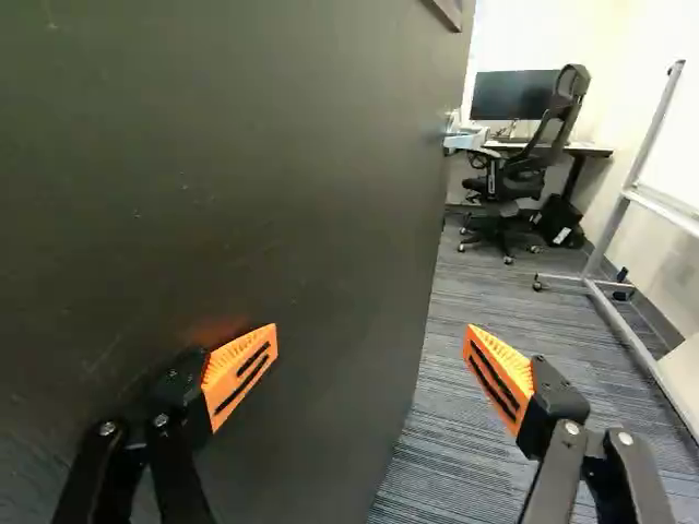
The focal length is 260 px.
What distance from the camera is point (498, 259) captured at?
209.8cm

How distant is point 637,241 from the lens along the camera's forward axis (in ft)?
5.30

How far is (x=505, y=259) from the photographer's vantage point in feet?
6.68

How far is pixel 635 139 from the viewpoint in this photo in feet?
5.73

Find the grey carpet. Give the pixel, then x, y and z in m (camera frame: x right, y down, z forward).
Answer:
(490, 316), at (0.780, 0.255, 1.536)

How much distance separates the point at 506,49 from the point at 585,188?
141.1cm

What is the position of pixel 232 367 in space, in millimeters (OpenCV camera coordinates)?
(-70, 52, 142)

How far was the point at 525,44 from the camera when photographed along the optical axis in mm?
2189

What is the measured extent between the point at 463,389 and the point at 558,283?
1.17 meters

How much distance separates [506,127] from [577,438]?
120.28 inches

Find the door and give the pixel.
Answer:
(218,163)

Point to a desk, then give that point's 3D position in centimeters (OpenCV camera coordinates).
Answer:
(591,146), at (186.7, -101.7, 205.2)

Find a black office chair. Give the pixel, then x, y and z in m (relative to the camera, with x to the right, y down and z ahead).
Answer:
(535, 158), at (1.166, -0.756, 1.705)

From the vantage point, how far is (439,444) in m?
0.96

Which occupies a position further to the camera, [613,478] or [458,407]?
[458,407]

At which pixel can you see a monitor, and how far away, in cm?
(511, 96), 218.3 cm

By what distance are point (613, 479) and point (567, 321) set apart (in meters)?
1.78

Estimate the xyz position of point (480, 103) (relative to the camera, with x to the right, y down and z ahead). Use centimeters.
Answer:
(105.8, -149.3, 226.4)

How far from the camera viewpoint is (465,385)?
1.16 meters

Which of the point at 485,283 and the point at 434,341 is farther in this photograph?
the point at 485,283

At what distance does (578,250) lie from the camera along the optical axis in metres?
2.22

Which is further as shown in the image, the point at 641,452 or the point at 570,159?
the point at 570,159
